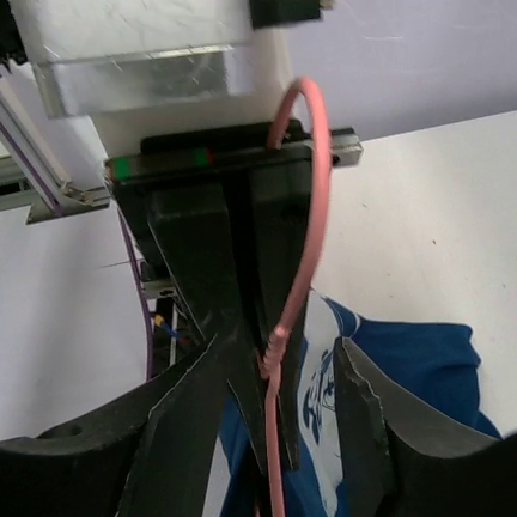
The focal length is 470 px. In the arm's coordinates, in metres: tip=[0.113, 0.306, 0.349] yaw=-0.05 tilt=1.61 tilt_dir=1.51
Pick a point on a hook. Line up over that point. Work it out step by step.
Hook: pixel (321, 165)
Spot straight below the gripper: (279, 346)
Gap right in the image ≈ 0.019 m
Gap up in the image ≈ 0.032 m
Image right, in the arm's axes = (cos(yaw), sin(yaw)) = (cos(-0.05), sin(-0.05)) = (0.999, -0.050)
Image up, in the arm's axes = (-sin(yaw), cos(yaw)) = (0.050, 0.999)
Move = gap right * image right + gap up * image up = 0.019 * (0.999, -0.050) + 0.032 * (0.050, 0.999) = (0.021, 0.031) m
Target = tip + move = (0.113, 0.306) + (0.021, 0.031) = (0.134, 0.337) m
Length of the move = sqrt(0.021^2 + 0.031^2) = 0.037 m
Already lined up (within 0.02 m)? 0.037 >= 0.02, so no
